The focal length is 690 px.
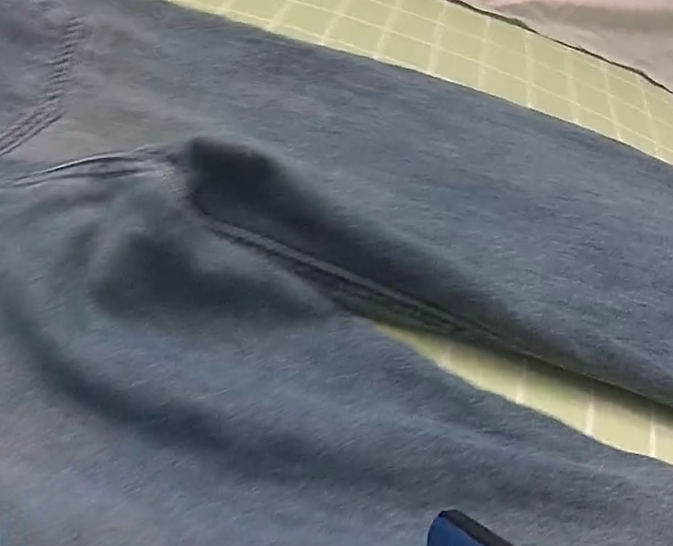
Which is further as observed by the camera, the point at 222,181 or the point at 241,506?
the point at 222,181

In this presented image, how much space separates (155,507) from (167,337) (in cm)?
7.1

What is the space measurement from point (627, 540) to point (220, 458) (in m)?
0.166

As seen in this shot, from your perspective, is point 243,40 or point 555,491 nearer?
point 555,491

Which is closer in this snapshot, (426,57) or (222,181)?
(222,181)

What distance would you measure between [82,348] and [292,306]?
0.087m

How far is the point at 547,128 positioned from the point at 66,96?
30.2 centimetres

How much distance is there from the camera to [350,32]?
493 mm

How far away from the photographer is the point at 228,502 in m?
0.227

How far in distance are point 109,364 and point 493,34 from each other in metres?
0.454

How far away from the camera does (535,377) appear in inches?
12.11

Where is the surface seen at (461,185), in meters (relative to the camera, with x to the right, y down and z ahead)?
(0.071, -0.050, 0.386)

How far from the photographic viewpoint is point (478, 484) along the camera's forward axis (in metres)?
0.251

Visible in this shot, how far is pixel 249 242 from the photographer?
0.281 m

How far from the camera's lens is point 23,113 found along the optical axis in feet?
1.084

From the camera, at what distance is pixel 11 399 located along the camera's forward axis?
0.756 feet

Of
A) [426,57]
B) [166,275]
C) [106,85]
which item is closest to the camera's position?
[166,275]

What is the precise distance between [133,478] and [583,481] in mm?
174

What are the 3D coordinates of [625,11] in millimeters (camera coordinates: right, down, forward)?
(281, -251, 583)

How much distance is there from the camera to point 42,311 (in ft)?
0.813

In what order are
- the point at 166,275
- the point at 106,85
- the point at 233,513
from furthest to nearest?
the point at 106,85
the point at 166,275
the point at 233,513

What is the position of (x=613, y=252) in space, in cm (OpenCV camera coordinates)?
(16.1, -1.6, 37.8)

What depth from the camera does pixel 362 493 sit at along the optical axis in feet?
0.792
